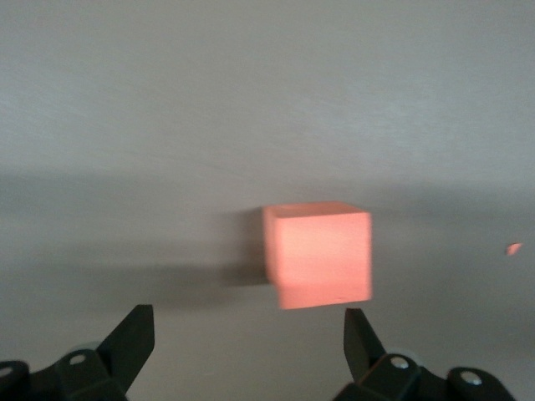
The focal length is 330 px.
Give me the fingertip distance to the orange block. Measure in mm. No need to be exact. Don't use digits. sixty-five millimetres
